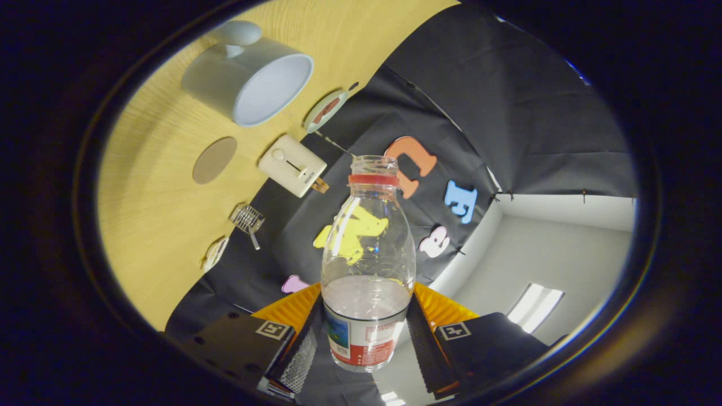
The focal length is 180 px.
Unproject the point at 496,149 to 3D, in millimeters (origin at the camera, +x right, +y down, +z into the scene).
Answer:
(816, -432, 894)

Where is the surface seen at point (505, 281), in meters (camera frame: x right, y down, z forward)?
(1.481, 0.871, 1.401)

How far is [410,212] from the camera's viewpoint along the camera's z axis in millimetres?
1056

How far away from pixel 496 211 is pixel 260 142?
1985mm

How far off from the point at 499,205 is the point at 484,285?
3.327 feet

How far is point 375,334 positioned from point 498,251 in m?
2.23

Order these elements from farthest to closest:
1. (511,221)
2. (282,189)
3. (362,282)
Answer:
(511,221) > (282,189) > (362,282)

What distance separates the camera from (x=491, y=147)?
902 millimetres

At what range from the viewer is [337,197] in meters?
0.86

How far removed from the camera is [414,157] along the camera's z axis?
3.117ft

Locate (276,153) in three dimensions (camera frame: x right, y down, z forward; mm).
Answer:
(-210, -151, 381)

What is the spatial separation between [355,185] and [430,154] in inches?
40.08

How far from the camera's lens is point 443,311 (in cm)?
8.5

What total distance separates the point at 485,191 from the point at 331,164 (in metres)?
1.20

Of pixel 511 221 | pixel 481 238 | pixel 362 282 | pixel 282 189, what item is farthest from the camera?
pixel 511 221

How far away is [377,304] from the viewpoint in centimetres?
9.1

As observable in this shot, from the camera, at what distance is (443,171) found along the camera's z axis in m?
1.05

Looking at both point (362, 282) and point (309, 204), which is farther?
point (309, 204)

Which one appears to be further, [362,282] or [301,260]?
[301,260]

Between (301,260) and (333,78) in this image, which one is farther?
(301,260)

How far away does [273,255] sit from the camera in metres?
0.83

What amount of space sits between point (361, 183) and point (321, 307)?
0.10 meters

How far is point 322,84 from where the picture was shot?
1.082ft
